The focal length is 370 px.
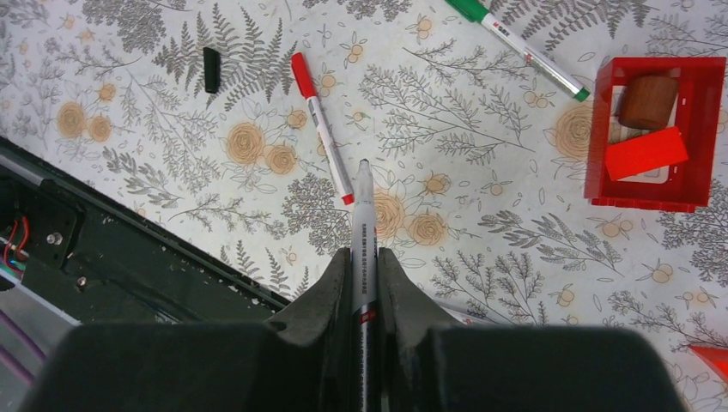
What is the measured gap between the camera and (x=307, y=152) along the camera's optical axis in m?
0.337

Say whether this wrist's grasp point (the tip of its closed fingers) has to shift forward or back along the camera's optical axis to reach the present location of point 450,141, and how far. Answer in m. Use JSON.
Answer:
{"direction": "forward", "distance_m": 0.158}

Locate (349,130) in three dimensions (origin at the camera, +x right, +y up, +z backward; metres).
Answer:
(-0.016, 0.070, -0.327)

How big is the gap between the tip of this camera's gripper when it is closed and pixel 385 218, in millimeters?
173

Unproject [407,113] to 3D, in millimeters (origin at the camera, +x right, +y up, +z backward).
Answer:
(34, 82, -315)

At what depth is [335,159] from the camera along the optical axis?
322mm

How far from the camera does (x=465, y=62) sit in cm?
30.3

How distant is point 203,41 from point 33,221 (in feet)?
0.912

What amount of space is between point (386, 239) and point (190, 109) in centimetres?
23.3

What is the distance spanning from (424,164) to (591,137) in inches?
4.99

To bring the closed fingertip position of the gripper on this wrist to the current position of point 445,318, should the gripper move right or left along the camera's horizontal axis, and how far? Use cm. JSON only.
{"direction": "right", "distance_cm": 1.8}

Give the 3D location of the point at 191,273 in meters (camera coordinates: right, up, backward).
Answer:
(-0.175, -0.063, -0.366)

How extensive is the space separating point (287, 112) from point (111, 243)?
0.239 metres

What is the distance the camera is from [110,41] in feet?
1.267

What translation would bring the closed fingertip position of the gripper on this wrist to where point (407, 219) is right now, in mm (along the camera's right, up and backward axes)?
(35, 11, -167)

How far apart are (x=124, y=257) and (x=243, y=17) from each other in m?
0.272

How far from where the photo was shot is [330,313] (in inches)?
3.17

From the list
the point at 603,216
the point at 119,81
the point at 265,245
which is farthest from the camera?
the point at 119,81

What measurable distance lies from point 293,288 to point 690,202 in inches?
12.12

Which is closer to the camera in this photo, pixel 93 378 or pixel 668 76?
pixel 93 378

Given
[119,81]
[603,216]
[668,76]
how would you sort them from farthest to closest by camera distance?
[119,81], [603,216], [668,76]

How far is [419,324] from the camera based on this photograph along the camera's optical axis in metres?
0.075

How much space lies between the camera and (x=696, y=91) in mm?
244

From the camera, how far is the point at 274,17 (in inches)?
13.45

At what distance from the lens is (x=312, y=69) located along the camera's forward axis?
0.334 m

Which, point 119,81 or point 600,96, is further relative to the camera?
point 119,81
